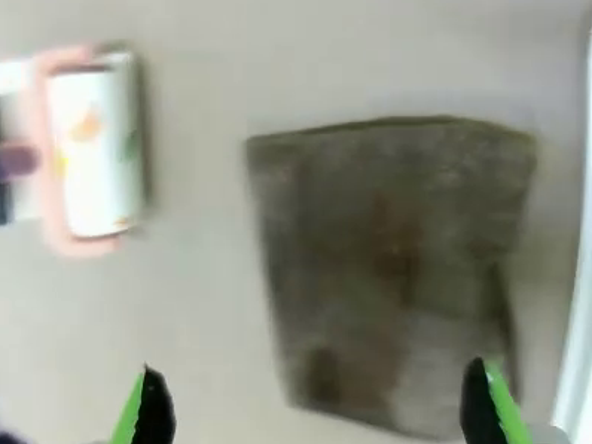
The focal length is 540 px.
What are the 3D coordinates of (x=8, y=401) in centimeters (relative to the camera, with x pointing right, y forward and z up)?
(-35.2, 57.6, -22.0)

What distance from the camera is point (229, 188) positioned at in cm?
33.6

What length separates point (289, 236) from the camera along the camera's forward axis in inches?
12.18

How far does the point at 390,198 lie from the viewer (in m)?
0.274

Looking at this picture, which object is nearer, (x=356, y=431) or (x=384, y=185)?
(x=384, y=185)

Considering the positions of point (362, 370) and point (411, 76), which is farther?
point (362, 370)

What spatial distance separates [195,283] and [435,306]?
0.559ft

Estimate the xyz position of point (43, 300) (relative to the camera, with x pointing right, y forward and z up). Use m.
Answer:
(-0.237, 0.470, -0.074)

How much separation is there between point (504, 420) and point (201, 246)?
0.913 feet

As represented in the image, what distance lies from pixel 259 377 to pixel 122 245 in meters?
0.142

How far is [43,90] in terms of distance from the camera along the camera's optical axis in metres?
0.315

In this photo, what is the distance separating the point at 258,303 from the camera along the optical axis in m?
0.346

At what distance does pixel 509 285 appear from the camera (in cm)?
26.5

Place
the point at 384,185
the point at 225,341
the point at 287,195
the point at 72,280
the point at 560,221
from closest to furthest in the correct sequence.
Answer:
the point at 560,221 → the point at 384,185 → the point at 287,195 → the point at 225,341 → the point at 72,280

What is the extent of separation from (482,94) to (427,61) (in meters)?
0.032

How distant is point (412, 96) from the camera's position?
267 mm

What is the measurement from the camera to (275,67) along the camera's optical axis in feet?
0.983
